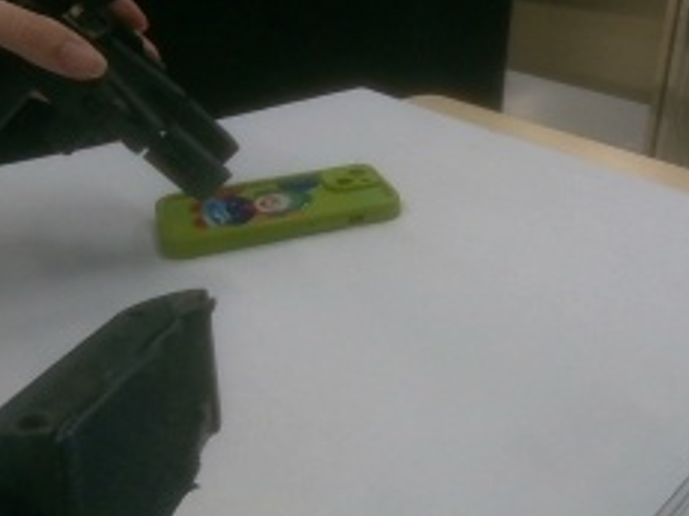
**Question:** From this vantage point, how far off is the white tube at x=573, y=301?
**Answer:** I can't find the white tube in this picture.

